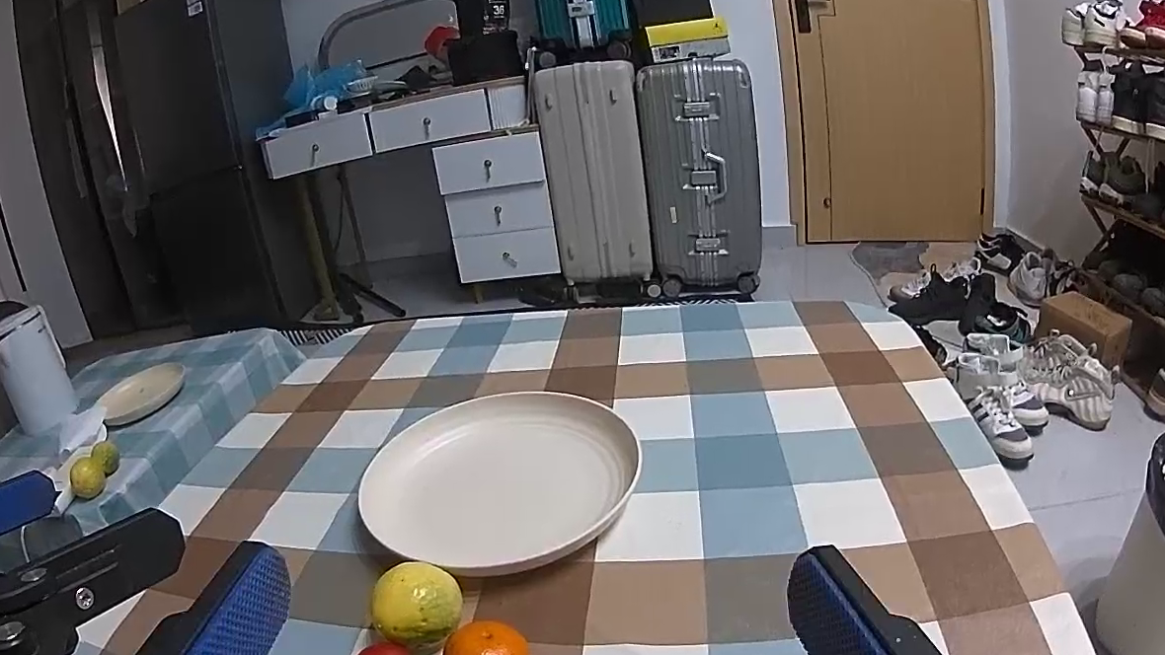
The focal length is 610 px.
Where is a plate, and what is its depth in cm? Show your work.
Position in the image: (502, 483)
Edges: (358, 493), (638, 474)
Size in the image = √((638 - 358)² + (493 - 474)²) = 281 px
Actual size ≈ 19.5 cm
Distance from the camera = focal length × actual size / size in the image = 610 × 19.5 / 281 = 42.3 cm
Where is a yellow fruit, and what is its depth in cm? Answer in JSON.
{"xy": [85, 474], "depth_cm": 64.6}
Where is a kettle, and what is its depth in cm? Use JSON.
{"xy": [25, 345], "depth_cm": 83.8}
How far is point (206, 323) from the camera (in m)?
2.253
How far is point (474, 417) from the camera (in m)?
0.494
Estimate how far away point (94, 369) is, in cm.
115.3
